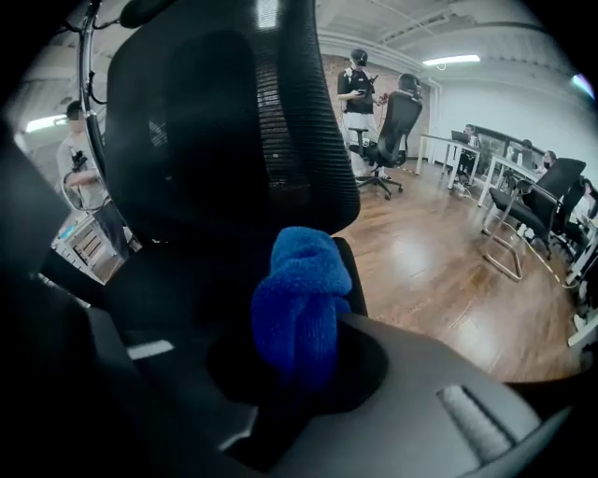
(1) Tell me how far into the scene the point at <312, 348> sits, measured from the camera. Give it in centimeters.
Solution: 6.2
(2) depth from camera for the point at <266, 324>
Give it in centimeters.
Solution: 6.6
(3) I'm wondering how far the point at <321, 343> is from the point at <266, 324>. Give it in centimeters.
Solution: 3.1
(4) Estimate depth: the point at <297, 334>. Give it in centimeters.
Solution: 6.5
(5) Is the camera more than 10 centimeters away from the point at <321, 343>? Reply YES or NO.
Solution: NO.
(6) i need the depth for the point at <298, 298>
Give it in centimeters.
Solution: 6.8
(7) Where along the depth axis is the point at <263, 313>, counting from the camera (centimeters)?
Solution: 6.7
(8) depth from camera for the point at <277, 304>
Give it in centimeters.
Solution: 6.7
